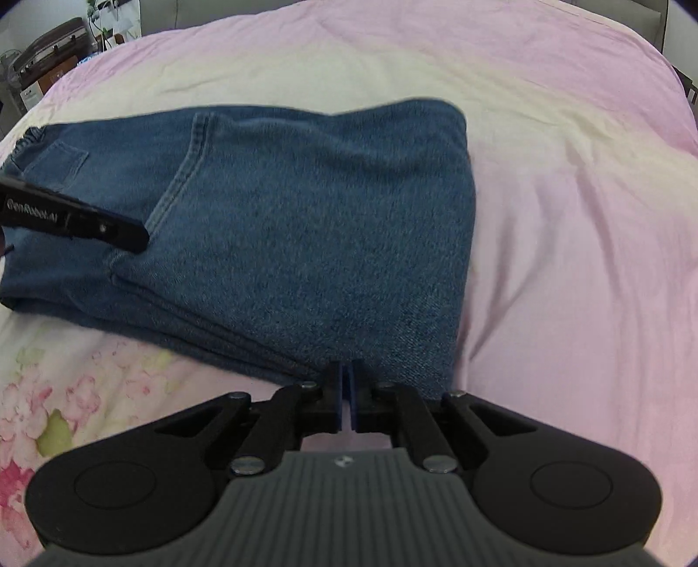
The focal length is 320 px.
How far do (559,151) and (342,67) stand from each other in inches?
10.17

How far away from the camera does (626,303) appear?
15.4cm

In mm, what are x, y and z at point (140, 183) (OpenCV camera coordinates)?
(-150, -78, 190)

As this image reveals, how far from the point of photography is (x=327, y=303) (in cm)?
13.7

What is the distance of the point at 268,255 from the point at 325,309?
0.130 ft

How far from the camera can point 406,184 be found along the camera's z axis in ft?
0.536

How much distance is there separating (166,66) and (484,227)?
0.603 metres

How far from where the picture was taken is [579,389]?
0.444ft

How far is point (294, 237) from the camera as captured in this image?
153 millimetres

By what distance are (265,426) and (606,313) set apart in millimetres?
196

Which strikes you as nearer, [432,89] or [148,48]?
[432,89]

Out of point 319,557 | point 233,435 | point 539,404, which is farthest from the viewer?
point 539,404

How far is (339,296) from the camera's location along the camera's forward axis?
5.44 inches

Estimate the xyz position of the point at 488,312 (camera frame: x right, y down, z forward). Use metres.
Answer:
(0.075, 0.010, 0.164)

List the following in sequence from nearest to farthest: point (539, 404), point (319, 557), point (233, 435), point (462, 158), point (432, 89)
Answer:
point (319, 557), point (233, 435), point (539, 404), point (462, 158), point (432, 89)

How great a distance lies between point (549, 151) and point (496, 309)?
17.6cm

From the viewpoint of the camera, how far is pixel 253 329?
134 mm

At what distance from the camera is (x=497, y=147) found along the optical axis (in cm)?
23.1

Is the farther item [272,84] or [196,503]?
[272,84]

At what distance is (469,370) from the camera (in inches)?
5.92

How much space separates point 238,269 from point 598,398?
0.653 feet

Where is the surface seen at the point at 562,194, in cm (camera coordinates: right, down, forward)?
(16.0, -7.4, 19.9)

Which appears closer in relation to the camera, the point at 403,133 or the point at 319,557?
the point at 319,557
